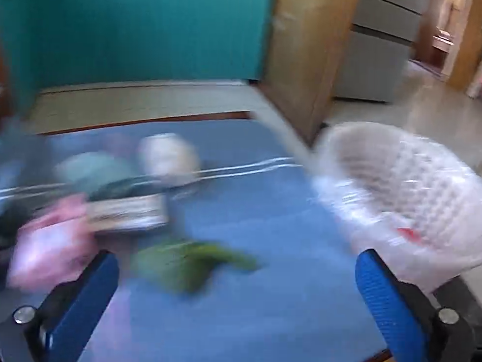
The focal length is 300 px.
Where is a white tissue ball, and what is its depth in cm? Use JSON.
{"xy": [169, 160], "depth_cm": 32.0}
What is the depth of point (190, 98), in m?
1.53
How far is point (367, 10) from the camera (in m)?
1.46
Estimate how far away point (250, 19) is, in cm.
151.2
